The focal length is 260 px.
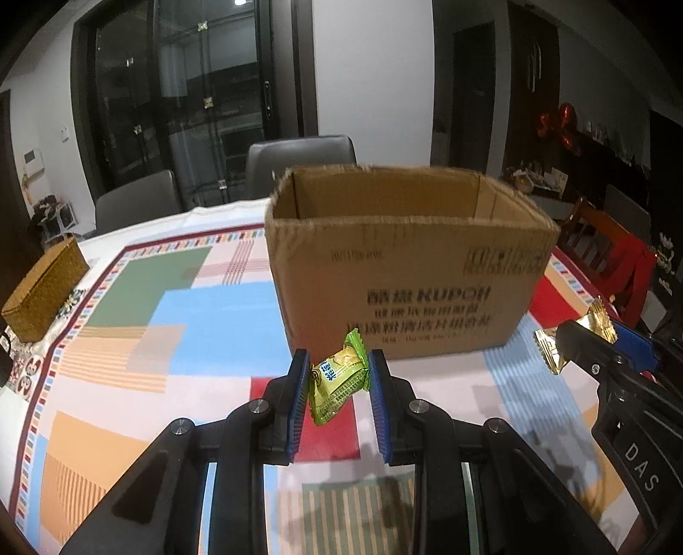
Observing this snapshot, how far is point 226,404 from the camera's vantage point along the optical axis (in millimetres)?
210

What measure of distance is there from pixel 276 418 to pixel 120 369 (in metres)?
0.306

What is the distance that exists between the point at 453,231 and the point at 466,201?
0.168 meters

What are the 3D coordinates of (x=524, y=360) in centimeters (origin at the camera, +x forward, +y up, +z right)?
(23.3, -9.0, 20.6)

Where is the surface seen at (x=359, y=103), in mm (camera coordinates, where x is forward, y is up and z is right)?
(1079, 846, 87)

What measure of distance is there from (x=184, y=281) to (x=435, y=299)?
0.360 meters

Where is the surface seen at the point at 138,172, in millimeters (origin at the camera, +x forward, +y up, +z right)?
(1248, 709, -1314)

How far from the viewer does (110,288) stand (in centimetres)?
35.8

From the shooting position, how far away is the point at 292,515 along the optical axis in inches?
5.27

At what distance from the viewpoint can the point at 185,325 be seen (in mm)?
290

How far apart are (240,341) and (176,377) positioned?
8.7cm

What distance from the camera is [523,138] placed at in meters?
1.776

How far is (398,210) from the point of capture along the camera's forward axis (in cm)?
29.8

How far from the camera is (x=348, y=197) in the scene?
0.287 m

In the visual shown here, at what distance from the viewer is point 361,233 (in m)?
0.158

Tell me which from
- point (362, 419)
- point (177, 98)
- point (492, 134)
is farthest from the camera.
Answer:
point (492, 134)

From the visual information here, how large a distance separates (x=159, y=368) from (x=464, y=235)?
32.4cm

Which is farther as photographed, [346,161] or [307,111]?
[307,111]

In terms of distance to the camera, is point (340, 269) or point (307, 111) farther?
point (307, 111)

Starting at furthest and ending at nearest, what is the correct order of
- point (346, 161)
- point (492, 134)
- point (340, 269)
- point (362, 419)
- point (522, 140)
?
point (492, 134)
point (522, 140)
point (346, 161)
point (362, 419)
point (340, 269)

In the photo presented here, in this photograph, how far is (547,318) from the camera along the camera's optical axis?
27.7 cm

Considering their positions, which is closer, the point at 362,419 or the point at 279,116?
the point at 362,419

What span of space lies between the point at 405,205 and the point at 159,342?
34.4cm
